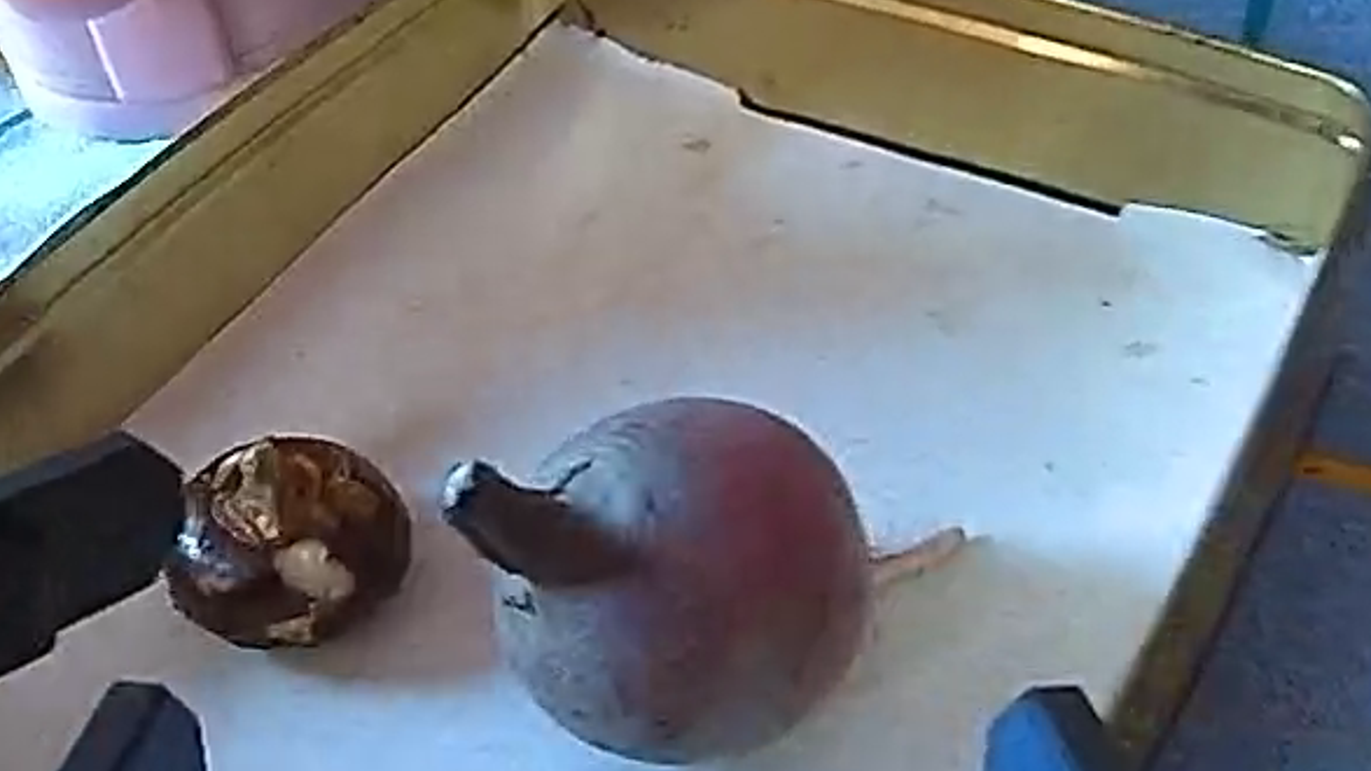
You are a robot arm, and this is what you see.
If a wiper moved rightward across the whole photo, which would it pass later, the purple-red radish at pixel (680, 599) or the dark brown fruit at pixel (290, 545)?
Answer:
The purple-red radish
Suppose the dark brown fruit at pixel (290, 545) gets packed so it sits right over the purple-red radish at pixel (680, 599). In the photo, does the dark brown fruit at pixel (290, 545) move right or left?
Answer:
Right
